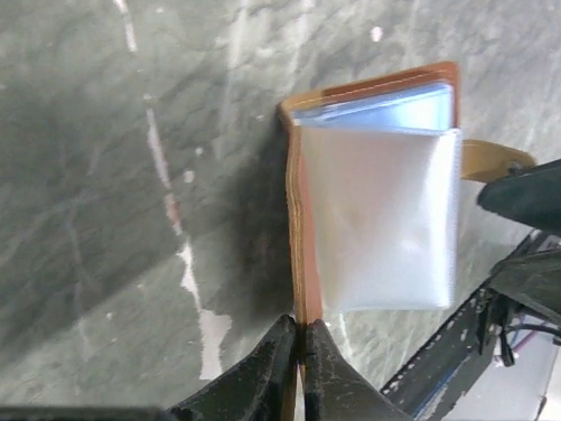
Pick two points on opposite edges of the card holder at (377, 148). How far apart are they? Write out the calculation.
Real size ≈ 9.3 cm
Edges: (396, 73), (423, 307)
Apparent size = √((423 - 396)² + (307 - 73)²) = 236 px
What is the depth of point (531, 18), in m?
0.335
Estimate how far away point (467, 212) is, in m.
0.355
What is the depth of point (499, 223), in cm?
41.8
